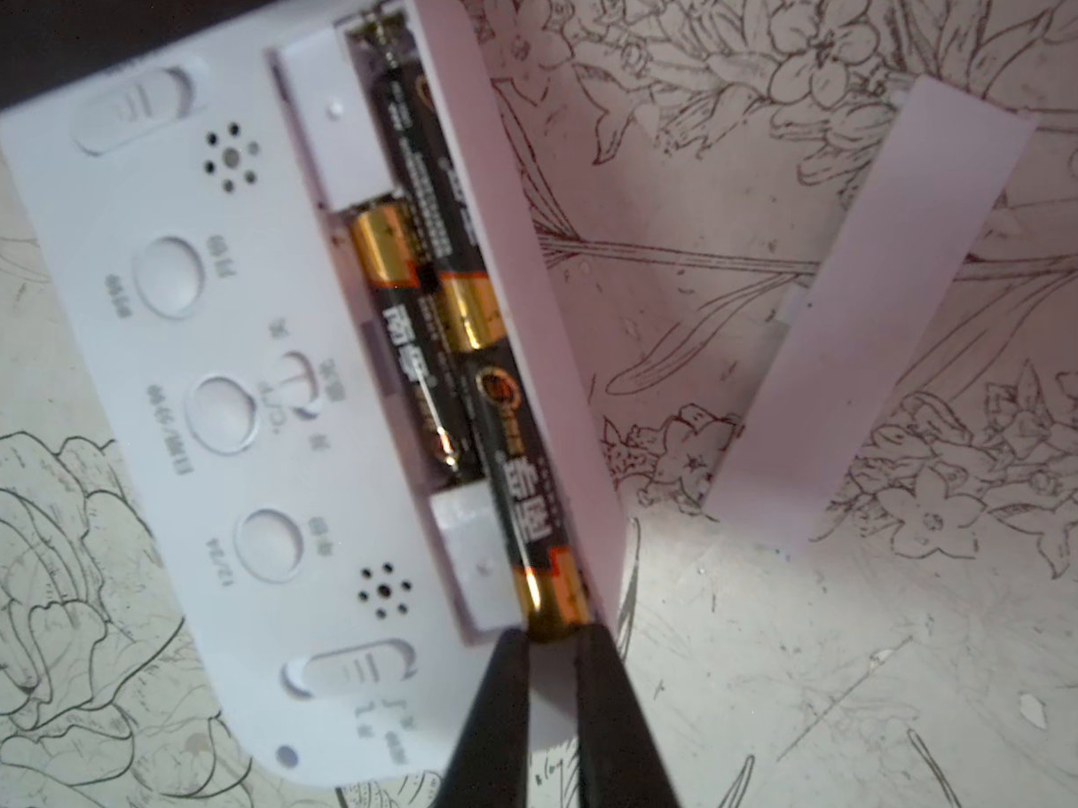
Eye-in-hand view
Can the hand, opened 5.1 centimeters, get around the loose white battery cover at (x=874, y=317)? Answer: yes
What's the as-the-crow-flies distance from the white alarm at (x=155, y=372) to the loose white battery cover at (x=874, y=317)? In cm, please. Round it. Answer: 14
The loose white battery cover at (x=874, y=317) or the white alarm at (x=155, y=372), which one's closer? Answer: white alarm
